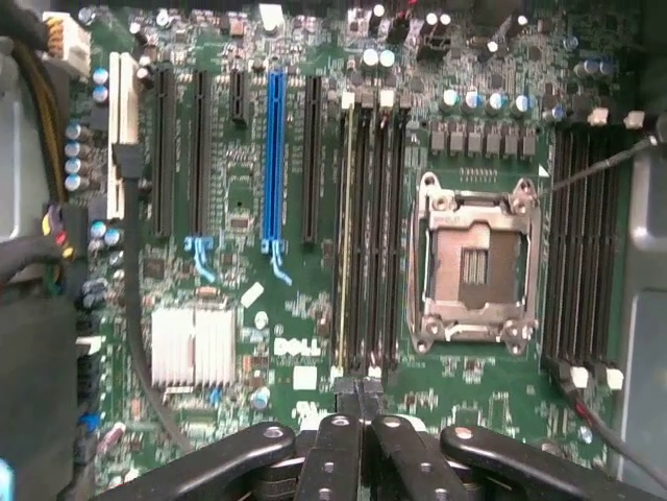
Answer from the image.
Q: Checking: how far is the empty processor socket at [477, 261] from the ram at [342, 241] (cm)?
A: Roughly 7.8 cm.
Q: Based on this photo, what's the distance between pixel [39, 22] and pixel [438, 346] (cm)?
A: Roughly 25.3 cm.
Q: What is the depth value of the empty processor socket at [477, 261] (cm)?
A: Roughly 23.4 cm.
Q: Find the distance between pixel [647, 469] and the camera. In cm, please.
A: Roughly 18.5 cm.
Q: Where along the depth axis is the ram at [342, 241], counting from the camera (cm)?
A: Roughly 23.2 cm.
Q: Report the depth value at pixel [39, 22]. In cm, please.
A: Roughly 17.8 cm.
Q: How far off is pixel [647, 469] from pixel [344, 50] (cm)?
A: Roughly 25.6 cm.
